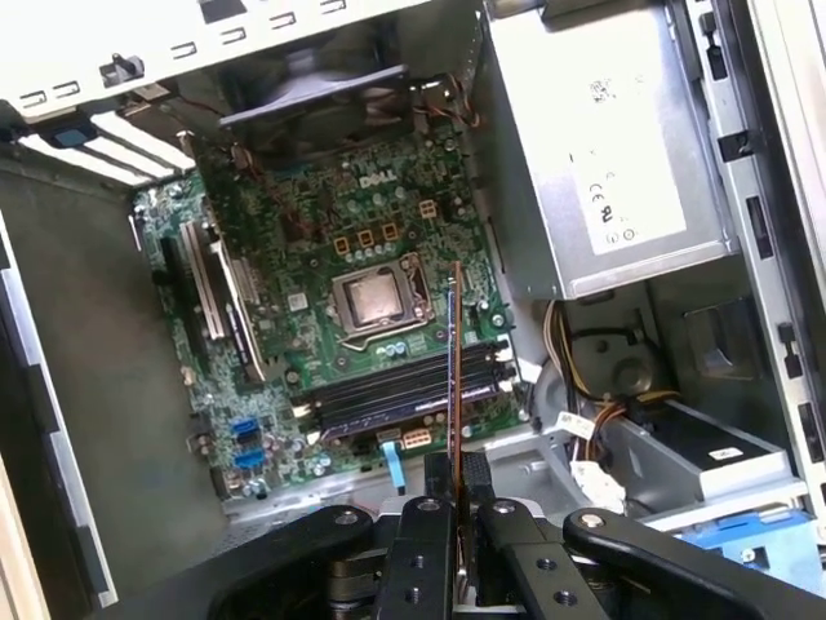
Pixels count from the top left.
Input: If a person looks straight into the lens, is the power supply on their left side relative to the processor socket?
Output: yes
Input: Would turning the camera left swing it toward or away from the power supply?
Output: away from
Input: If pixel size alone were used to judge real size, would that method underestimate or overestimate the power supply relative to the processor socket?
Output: overestimate
